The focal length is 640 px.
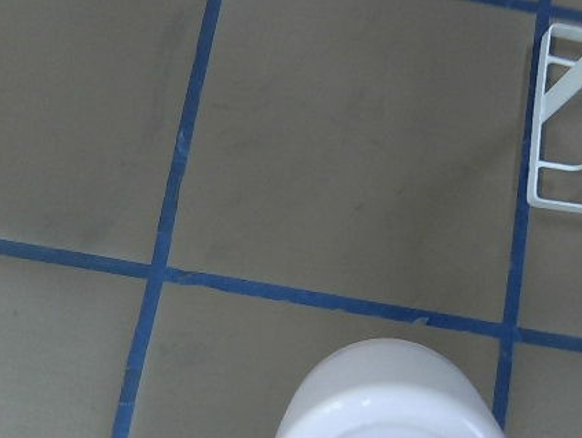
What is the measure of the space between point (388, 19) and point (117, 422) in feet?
1.088

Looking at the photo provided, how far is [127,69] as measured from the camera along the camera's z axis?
18.00 inches

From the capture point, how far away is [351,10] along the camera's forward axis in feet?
1.536

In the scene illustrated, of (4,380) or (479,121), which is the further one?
(479,121)

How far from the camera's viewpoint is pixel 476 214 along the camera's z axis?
17.19 inches

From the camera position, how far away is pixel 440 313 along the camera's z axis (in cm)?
42.3

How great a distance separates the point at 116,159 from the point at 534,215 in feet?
0.949

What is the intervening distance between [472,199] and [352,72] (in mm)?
123

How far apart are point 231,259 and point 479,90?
0.213 m

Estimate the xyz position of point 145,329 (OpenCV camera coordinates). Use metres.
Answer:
(-0.094, 0.072, 0.420)

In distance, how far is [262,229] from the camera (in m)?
0.434

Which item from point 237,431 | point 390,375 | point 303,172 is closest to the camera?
point 390,375

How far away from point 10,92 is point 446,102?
0.983 feet

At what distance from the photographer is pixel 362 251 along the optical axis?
43.1 cm

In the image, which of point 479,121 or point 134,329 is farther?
point 479,121

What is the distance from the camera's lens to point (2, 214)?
0.435 metres

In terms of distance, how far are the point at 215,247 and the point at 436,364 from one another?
29.2 cm

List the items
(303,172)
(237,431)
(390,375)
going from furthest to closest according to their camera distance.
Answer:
(303,172) > (237,431) > (390,375)

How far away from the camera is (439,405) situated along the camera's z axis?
0.127 m

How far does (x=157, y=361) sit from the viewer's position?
416 millimetres

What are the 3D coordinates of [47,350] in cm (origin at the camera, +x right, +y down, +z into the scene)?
(-15.5, 8.4, 41.7)

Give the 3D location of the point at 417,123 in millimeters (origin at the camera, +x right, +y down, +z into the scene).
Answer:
(89, -68, 451)

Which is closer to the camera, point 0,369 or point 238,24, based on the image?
point 0,369
